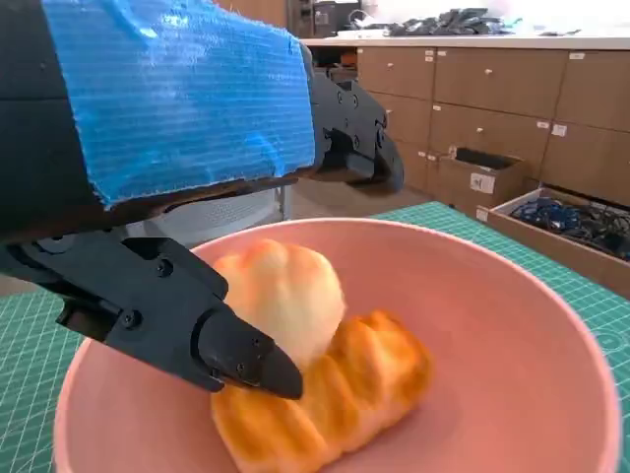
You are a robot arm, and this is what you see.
> distance the spot at pixel (196,434) and the bread near (326,400)
[1] 0.12 m
[2] 0.06 m
[3] 0.08 m
[4] 0.04 m
[2] 0.06 m
> Please report the distance between the lens and the spot at pixel (591,431).
[1] 0.05 m
[2] 0.24 m
[3] 0.14 m
[4] 0.08 m
[3] 0.14 m
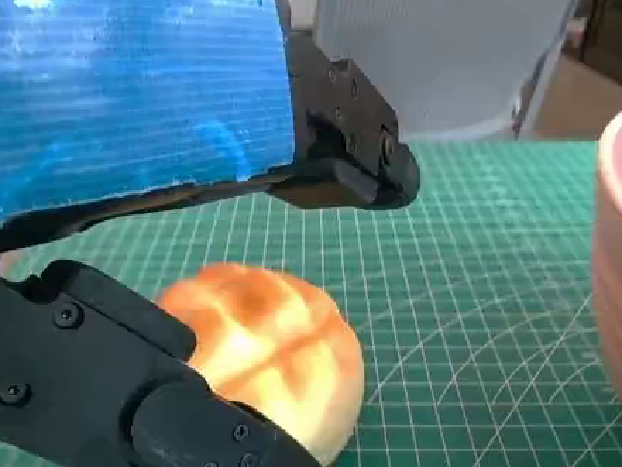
> distance the bun near (268,359) and the spot at pixel (531,357)
[1] 0.44 m
[2] 0.23 m
[3] 0.12 m
[3] 0.12 m
> Please report the distance between the lens and the bun near (268,359).
[1] 0.09 m
[2] 0.16 m
[3] 0.27 m
[4] 0.05 m
[2] 0.16 m
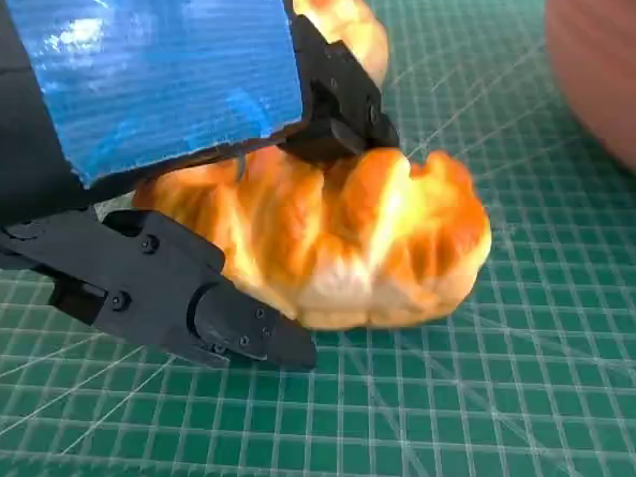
> distance the bread near (341,242) and the spot at pixel (267,403)
[1] 0.58 m
[2] 0.27 m
[3] 0.06 m
[4] 0.12 m
[3] 0.06 m
> Please report the distance between the lens and the bread near (341,242).
[1] 0.06 m
[2] 0.12 m
[3] 0.03 m
[4] 0.25 m
[2] 0.12 m
